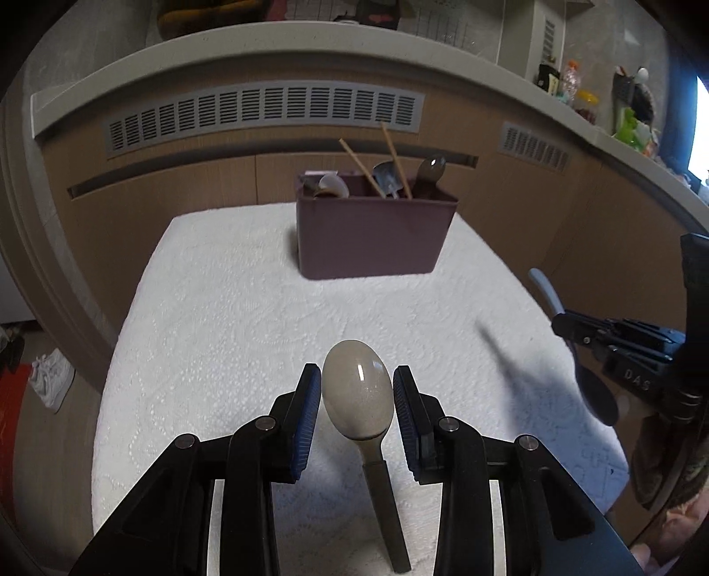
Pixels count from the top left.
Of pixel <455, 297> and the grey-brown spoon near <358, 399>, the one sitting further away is pixel <455, 297>.
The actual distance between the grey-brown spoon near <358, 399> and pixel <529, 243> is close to 31.8 inches.
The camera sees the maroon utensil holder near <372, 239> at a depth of 11.7 inches.
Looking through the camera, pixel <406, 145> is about 17.6 inches away.
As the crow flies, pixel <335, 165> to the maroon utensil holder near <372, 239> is 9.2 inches.
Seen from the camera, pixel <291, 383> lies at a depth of 8.7 inches.
